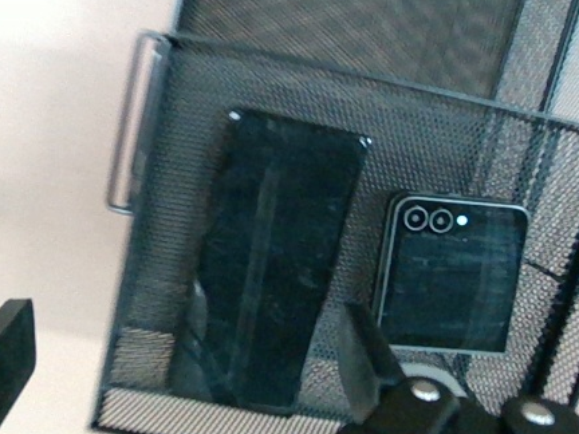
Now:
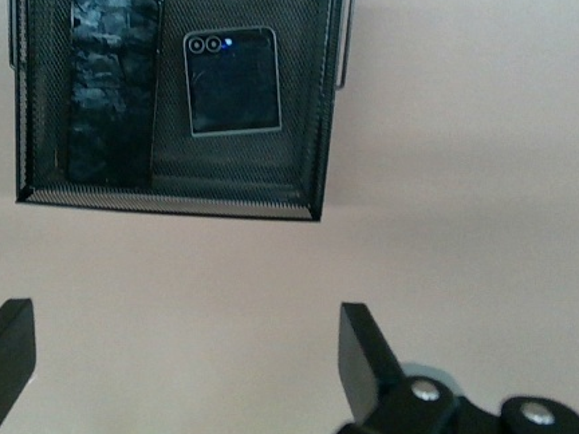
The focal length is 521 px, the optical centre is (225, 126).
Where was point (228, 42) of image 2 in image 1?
[461, 220]
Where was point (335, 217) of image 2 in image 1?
hidden
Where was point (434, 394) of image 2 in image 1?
on the gripper
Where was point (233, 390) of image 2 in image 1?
out of view
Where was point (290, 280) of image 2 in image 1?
out of view
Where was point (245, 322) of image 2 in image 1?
out of view
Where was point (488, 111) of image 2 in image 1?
out of view
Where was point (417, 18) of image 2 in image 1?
out of view
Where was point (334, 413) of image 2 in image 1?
out of view
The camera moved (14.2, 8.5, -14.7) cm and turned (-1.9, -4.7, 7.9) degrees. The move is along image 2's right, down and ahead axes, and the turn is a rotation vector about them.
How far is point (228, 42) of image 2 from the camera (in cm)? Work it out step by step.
Same point in image 1: (461, 220)
Lens distortion: small
Corrected for the turn = (461, 220) rotated by (1.9, 4.7, -7.9) degrees = (523, 168)
Parallax in x = 523 - 228 = 295 px
Pixels from centre = 523 - 225 = 298 px
Depth = (focal length * move right - pixels from centre * move ahead) / parallax = (521 * 14.2 - 298 * (-14.7)) / 295 = (7398.2 - (-4380.6)) / 295 = 11778.8 / 295 = 39.9 cm
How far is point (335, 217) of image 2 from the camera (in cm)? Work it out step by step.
Same point in image 1: hidden, so can't triangulate
Depth ≈ 57.3 cm
